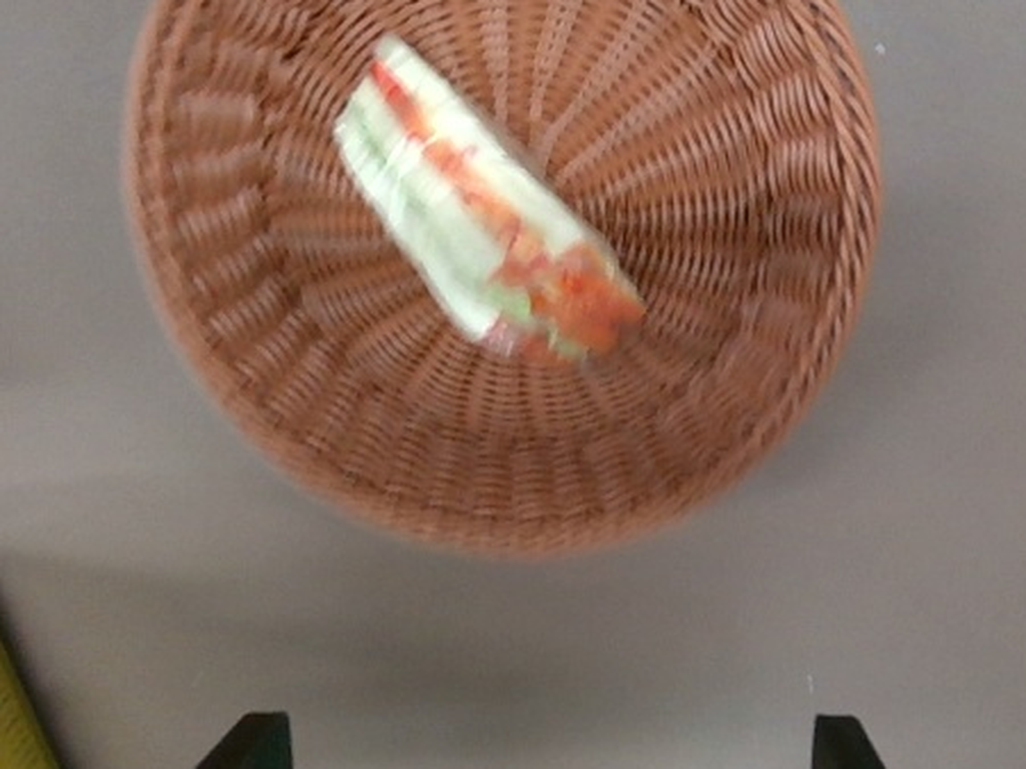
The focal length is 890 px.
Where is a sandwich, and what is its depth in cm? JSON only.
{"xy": [485, 201], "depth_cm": 29.1}
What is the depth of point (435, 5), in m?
0.355
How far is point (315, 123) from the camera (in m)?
0.371
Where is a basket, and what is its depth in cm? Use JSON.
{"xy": [756, 374], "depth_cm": 38.6}
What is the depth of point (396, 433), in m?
0.416
